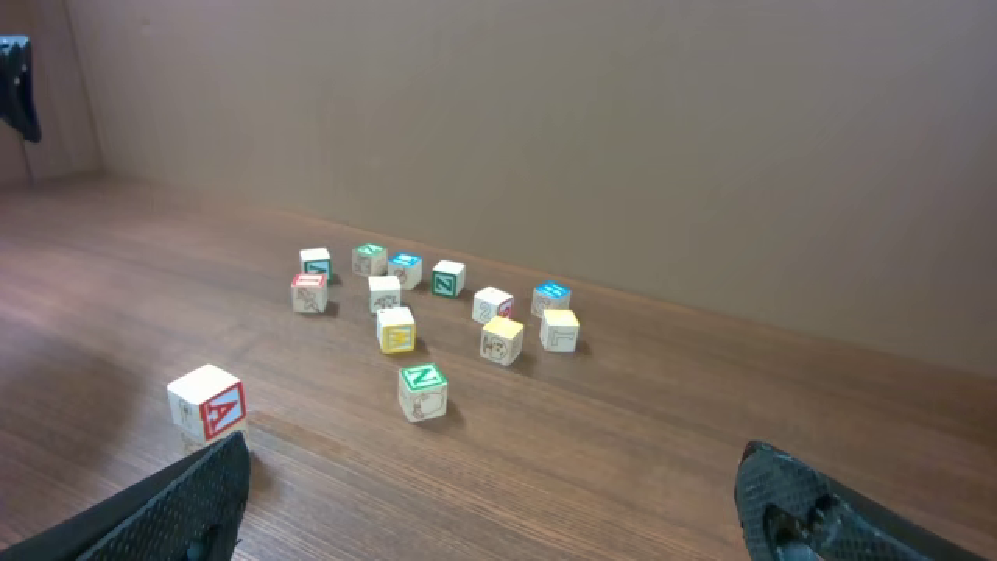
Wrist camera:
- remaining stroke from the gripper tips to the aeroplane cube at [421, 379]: 241 millimeters.
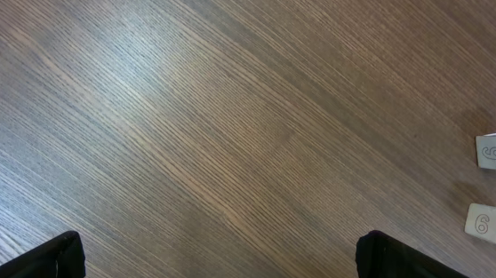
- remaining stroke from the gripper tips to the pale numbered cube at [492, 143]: 159 millimeters.
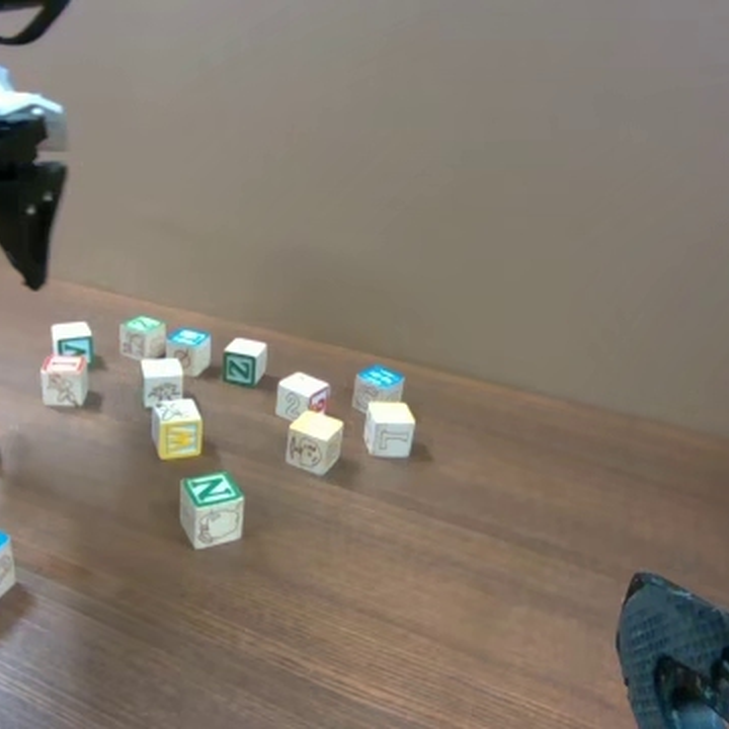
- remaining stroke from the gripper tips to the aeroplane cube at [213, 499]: 235 millimeters.
